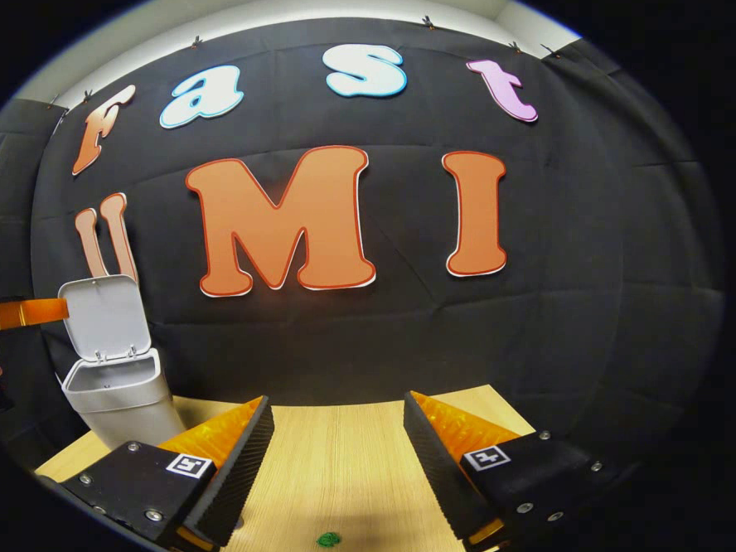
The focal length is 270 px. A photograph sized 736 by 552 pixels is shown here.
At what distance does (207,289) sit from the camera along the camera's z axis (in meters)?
0.538

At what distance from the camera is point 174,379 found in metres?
0.589

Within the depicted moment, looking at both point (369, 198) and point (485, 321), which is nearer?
point (369, 198)

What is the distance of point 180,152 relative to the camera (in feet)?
1.519

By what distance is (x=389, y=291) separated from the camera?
0.615m

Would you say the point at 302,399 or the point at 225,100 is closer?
the point at 225,100

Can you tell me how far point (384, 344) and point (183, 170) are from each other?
0.692 meters

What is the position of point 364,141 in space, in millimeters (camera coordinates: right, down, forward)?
(3, -346, 539)

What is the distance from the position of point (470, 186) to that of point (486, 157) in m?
0.119

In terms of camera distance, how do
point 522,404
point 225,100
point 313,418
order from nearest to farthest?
point 225,100 < point 313,418 < point 522,404

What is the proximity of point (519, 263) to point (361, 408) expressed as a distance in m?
0.640

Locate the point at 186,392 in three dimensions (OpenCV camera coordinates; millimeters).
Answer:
(-539, 409, 607)

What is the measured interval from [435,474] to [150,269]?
72.3cm

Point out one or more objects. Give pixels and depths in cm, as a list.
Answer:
- bin (120, 399): 23.7 cm
- wooden table (334, 466): 44.9 cm

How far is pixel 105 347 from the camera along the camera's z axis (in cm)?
34.5

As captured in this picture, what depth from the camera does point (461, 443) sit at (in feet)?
0.279

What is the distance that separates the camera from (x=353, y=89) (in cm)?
50.8

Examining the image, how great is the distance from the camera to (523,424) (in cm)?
51.7
